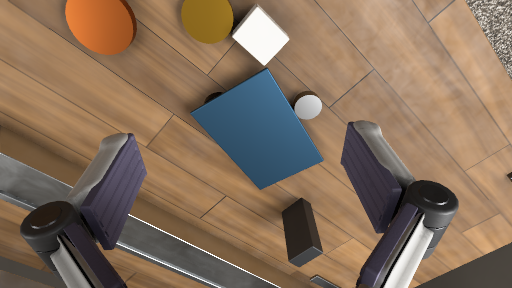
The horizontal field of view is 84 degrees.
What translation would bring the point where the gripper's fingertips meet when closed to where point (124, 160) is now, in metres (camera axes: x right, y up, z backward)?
(-0.048, -0.005, 0.020)

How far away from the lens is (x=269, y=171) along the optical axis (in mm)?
537

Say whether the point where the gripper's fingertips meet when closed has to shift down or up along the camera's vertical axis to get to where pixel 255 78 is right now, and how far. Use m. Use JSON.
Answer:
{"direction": "up", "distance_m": 0.097}

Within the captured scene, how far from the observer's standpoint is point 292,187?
1.890 feet

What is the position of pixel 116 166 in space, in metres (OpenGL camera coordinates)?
(-0.054, -0.009, -0.111)

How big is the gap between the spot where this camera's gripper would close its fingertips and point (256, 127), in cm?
33.5

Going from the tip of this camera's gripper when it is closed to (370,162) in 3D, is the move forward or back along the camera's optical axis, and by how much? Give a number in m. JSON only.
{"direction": "back", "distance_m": 0.027}

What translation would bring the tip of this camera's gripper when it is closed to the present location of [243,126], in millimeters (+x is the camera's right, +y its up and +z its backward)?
(-14, 30, -330)

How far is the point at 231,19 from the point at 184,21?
0.204ft

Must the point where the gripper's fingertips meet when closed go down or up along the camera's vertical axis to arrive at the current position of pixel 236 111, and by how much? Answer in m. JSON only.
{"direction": "up", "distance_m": 0.053}

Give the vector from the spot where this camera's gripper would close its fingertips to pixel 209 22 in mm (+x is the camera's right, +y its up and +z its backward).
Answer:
(-56, 163, -242)

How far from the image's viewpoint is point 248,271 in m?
0.66

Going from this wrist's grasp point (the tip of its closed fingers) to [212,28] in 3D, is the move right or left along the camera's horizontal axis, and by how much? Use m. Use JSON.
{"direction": "left", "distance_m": 0.052}

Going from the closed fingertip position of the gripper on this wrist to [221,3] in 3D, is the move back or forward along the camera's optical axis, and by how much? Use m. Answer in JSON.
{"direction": "forward", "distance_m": 0.229}

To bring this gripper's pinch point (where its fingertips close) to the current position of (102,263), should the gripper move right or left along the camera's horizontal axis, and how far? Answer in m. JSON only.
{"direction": "left", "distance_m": 0.035}

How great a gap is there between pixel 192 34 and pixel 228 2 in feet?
0.21

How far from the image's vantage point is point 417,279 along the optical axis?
0.79m

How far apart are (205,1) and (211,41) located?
0.05 m

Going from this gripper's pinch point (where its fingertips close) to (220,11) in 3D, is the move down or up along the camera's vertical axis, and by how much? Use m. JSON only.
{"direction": "up", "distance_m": 0.174}

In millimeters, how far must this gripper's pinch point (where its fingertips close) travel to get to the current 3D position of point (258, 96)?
306
